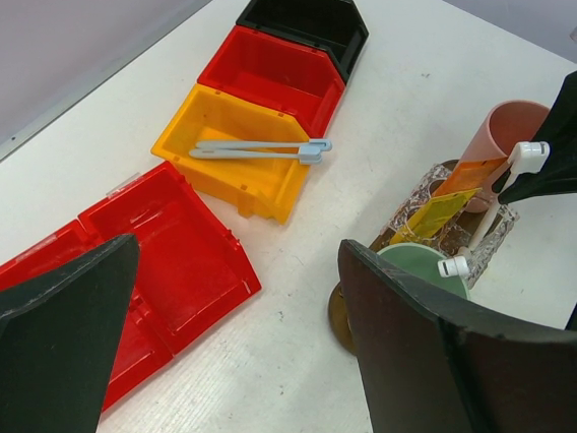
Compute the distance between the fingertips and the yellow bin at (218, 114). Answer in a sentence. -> It's 424 mm.
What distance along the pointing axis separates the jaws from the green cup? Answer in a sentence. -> The green cup is 105 mm ahead.
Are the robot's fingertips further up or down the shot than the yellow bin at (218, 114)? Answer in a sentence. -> In the shot, the robot's fingertips appear further down.
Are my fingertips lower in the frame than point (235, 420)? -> No.
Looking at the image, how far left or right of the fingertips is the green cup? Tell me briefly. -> From here, 154 mm to the right.
